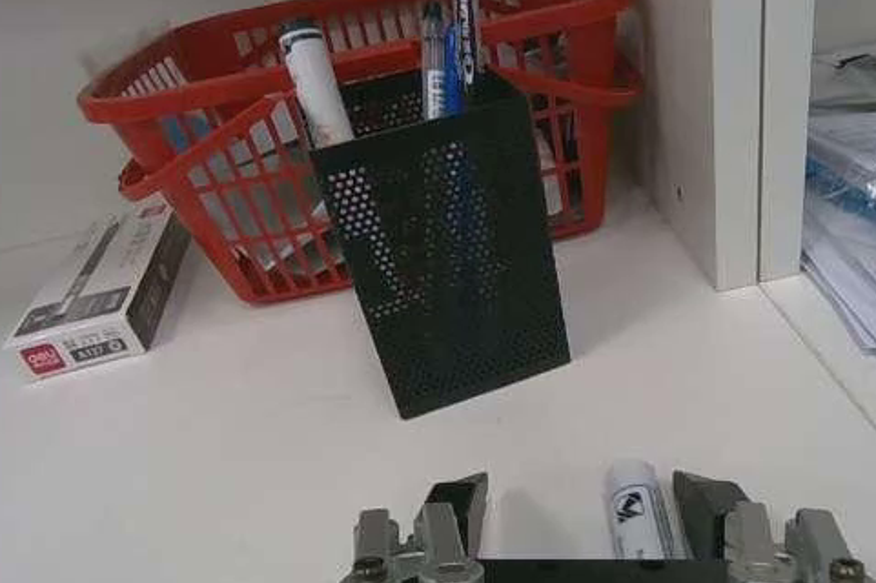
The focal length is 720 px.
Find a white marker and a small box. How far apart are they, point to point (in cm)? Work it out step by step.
White marker: at (638, 520), depth ≈ 20.3 cm
Small box: at (95, 312), depth ≈ 34.2 cm
Offset across the image ≈ 25.1 cm
Depth offset = 34.2 − 20.3 = 13.9 cm
Distance = √(offset across the image² + depth offset²) = √(25.1² + 13.9²) = 28.7 cm
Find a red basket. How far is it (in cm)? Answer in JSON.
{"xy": [173, 97], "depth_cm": 28.0}
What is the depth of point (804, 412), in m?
0.25
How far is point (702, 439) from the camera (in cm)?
24.5
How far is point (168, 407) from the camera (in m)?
0.31
